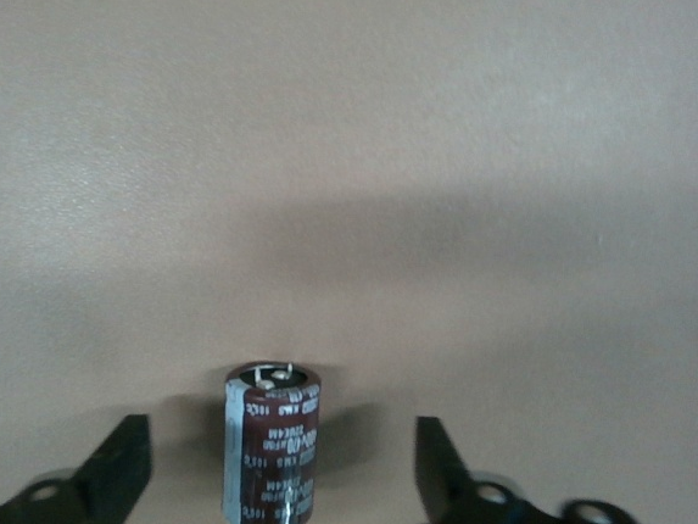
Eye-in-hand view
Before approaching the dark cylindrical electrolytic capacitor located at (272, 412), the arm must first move 0.0 in to the left and 0.9 in up.
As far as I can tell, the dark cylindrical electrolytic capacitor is 5.3 in from the camera.
